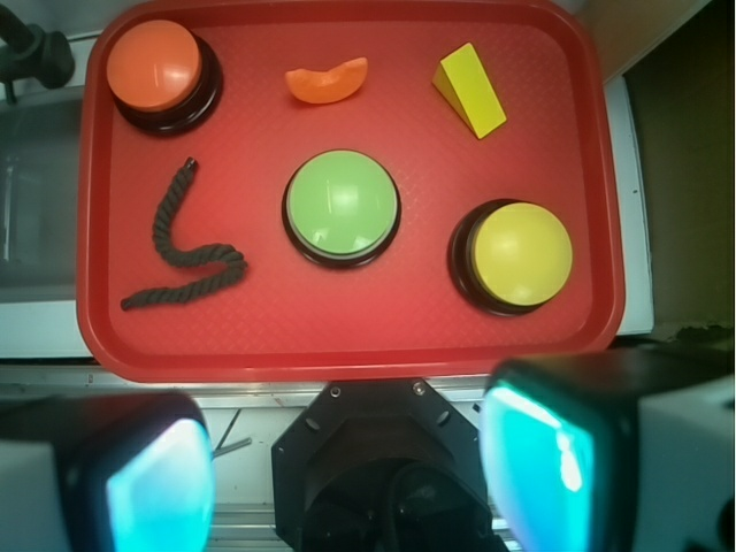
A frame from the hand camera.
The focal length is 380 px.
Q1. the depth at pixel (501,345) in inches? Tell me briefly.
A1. Close to 11.7 inches.

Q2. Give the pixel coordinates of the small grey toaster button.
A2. I can't find the small grey toaster button in this picture.

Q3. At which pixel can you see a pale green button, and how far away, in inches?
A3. (342,206), 10.8 inches

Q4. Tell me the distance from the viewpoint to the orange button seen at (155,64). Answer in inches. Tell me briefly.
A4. Around 10.5 inches.

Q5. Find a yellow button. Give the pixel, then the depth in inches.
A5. (520,254), 10.5 inches

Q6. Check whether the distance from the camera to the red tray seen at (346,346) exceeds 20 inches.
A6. no

